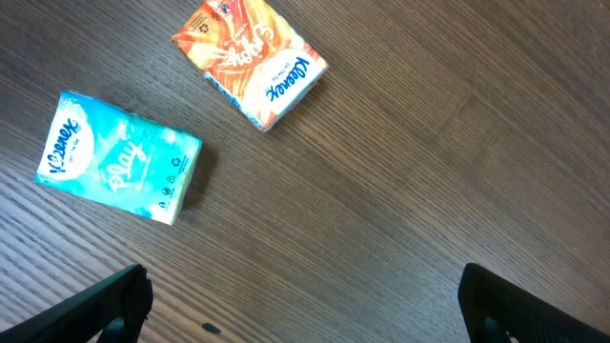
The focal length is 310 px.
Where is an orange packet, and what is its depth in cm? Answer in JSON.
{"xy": [263, 67], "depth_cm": 16.8}
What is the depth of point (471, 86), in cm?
21.7
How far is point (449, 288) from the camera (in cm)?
23.2
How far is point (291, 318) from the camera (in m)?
0.217
